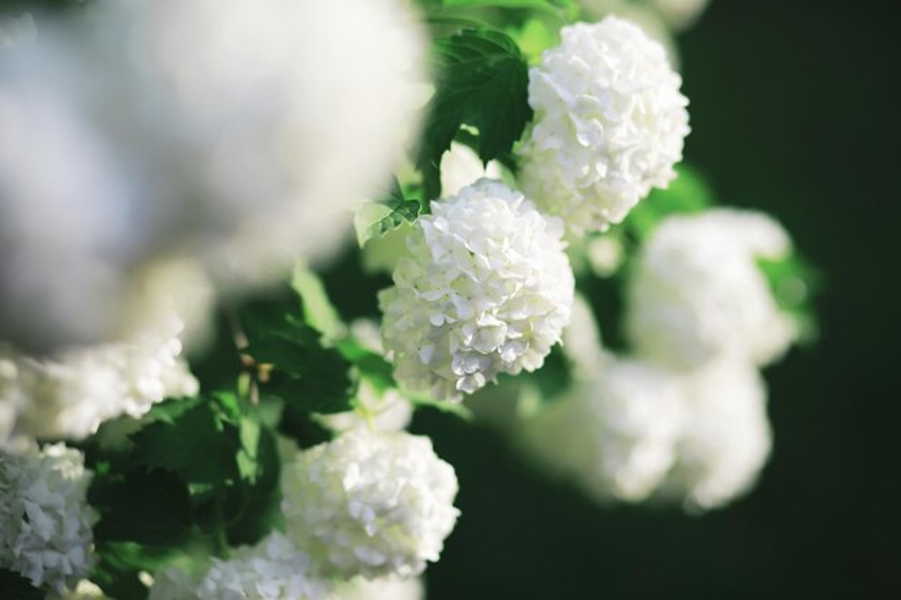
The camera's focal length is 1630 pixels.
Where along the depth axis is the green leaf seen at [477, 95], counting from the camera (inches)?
20.9
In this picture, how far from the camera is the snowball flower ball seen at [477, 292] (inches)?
19.8
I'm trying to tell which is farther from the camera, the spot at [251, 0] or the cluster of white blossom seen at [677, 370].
cluster of white blossom seen at [677, 370]
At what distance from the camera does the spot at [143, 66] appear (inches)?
15.3
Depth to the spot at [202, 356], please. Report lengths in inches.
22.2
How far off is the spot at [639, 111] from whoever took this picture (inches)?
21.0
